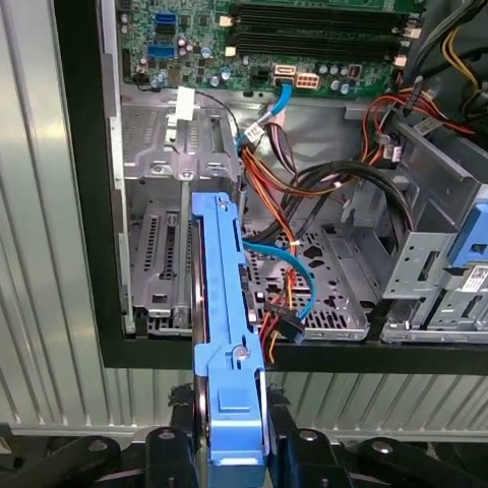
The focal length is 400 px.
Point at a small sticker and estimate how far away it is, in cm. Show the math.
Position in the image: (479, 273)
Edges: (468, 292), (484, 265)
Size in pixels = √((484 - 468)² + (292 - 265)²) = 31 px
Actual size ≈ 2.4 cm
Depth = focal length · actual size / size in pixels = 400 · 2.4 / 31 = 31.0 cm
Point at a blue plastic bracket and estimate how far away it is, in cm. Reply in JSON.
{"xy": [231, 360], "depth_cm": 14.6}
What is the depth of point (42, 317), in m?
0.548
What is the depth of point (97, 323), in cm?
30.2
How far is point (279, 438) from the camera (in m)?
0.117
